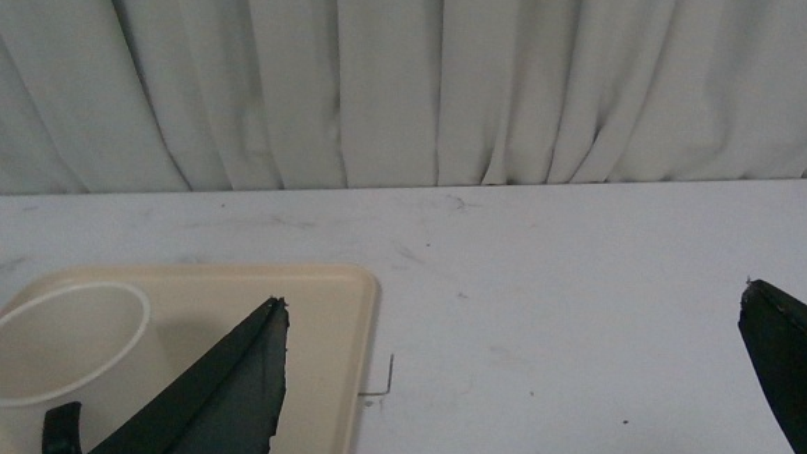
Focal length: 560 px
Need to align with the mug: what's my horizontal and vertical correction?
left by 0.238 metres, down by 0.198 metres
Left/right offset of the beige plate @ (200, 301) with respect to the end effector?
left by 0.224 metres
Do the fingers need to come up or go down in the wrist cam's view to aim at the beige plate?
down
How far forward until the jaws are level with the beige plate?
0.285 metres
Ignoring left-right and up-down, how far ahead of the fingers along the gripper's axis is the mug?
0.194 metres
